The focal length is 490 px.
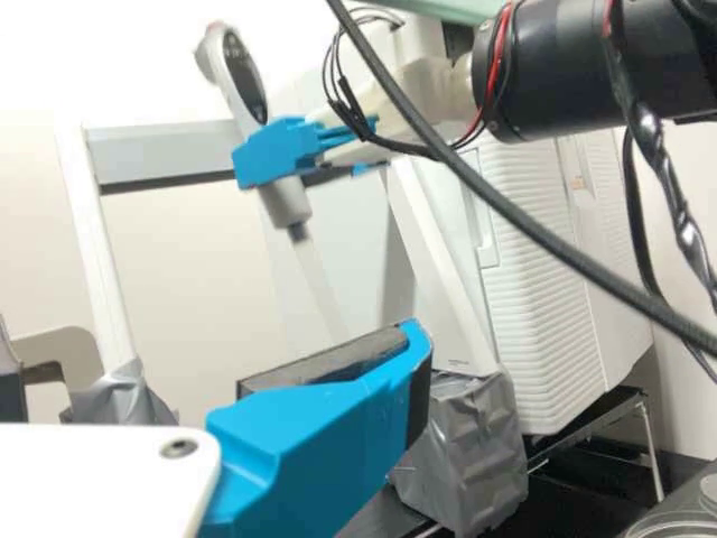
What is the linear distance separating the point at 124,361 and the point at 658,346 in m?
0.74

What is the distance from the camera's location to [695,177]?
0.67m

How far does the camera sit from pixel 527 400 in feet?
1.58

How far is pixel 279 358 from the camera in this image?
2.545ft

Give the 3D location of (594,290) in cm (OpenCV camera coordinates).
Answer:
(27.5, 2.5, 57.6)

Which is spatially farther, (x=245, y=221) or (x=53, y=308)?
(x=245, y=221)

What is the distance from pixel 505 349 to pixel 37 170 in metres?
0.61

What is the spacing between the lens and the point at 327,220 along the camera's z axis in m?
0.64

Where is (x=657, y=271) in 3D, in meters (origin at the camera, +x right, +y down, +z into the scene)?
(0.441, 0.003, 0.731)

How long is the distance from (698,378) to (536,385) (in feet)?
1.33

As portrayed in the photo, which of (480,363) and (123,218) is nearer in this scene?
(480,363)

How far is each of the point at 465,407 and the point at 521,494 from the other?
0.12 m

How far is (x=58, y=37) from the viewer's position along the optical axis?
66.0 cm

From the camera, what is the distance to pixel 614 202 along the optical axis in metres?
0.68

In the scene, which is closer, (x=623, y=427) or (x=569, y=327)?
(x=569, y=327)

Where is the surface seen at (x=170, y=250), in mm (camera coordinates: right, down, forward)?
(-272, -28, 712)

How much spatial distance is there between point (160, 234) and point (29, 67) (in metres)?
0.27

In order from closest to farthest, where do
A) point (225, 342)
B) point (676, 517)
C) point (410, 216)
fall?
1. point (676, 517)
2. point (410, 216)
3. point (225, 342)

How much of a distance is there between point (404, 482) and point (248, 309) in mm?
380

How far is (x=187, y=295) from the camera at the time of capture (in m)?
0.72

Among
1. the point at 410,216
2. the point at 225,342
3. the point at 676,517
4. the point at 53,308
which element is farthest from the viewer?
the point at 225,342

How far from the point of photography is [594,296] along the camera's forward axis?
0.57m

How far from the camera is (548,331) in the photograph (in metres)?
0.49
